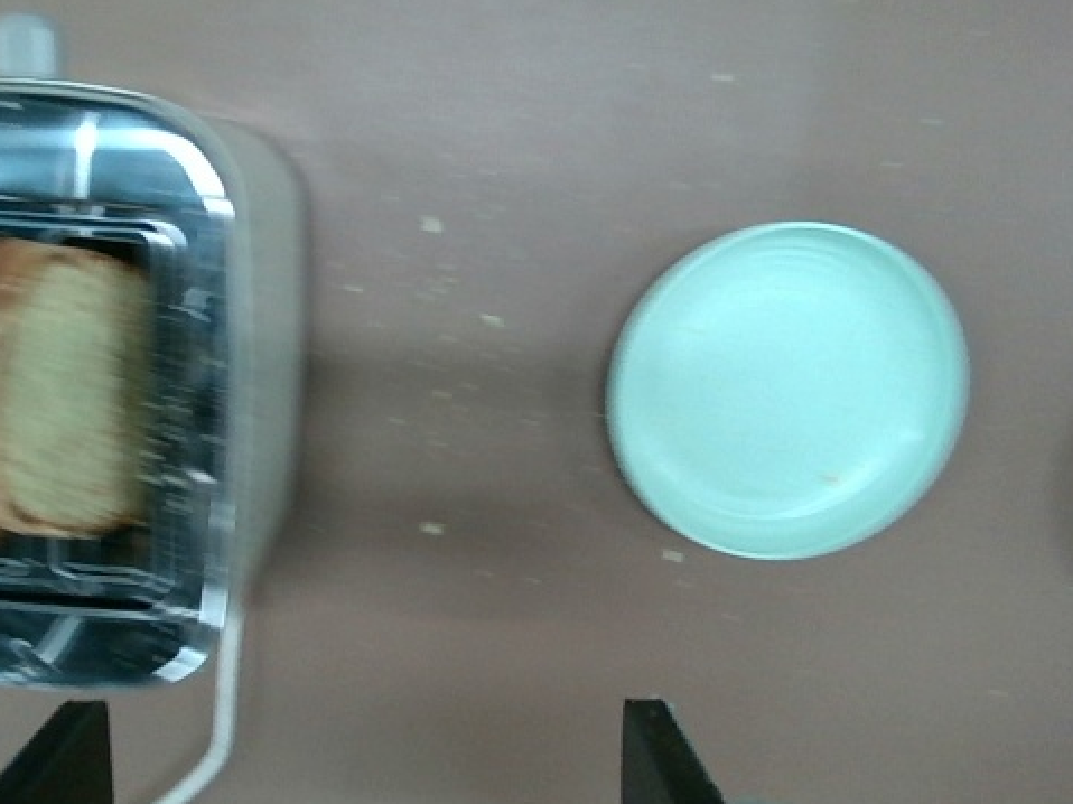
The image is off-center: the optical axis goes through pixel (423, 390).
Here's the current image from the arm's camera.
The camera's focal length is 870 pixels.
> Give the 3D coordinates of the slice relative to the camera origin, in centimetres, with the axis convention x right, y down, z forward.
-13.4, 0.0, 29.1
